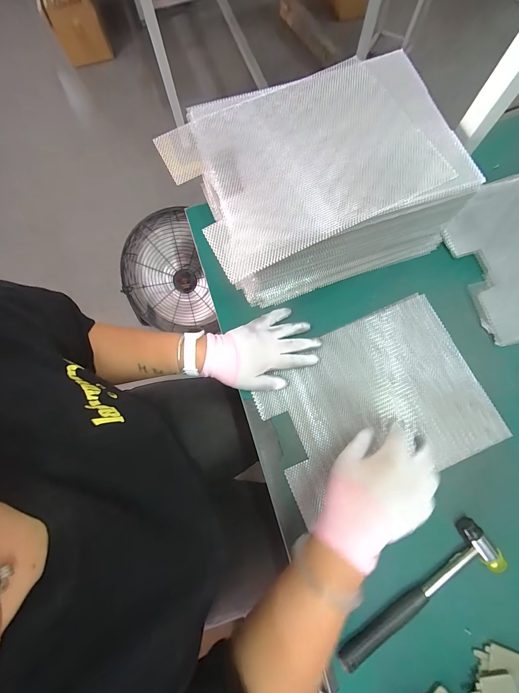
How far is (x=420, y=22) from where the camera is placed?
126.4 centimetres

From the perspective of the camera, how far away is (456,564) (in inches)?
14.49

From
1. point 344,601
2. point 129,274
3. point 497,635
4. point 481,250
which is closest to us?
point 344,601

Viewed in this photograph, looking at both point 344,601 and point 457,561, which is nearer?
point 344,601

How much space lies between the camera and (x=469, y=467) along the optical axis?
42.0 cm

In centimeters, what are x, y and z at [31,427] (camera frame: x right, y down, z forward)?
(-16.6, 5.9, 20.7)

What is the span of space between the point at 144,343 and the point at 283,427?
0.783ft

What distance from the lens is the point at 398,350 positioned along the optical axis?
1.486ft

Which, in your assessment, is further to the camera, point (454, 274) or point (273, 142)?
point (454, 274)

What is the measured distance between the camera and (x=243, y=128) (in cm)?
38.8

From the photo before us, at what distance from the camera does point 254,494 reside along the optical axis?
2.119ft

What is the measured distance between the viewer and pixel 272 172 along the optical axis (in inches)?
14.66

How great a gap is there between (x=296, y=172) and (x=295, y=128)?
6.5cm

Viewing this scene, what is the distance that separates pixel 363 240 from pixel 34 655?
488mm

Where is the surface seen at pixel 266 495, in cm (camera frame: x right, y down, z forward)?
(1.6, 33.5, 64.0)

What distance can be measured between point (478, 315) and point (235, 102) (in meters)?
0.491

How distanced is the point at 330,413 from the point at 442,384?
175 millimetres

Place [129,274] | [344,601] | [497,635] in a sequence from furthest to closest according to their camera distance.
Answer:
[129,274], [497,635], [344,601]

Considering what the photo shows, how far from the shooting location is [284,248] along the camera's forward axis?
349mm

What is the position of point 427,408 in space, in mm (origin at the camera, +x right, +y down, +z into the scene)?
(253, 94, 430)

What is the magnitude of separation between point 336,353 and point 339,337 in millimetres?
27

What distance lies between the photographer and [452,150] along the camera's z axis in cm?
37.8

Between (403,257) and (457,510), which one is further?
(403,257)
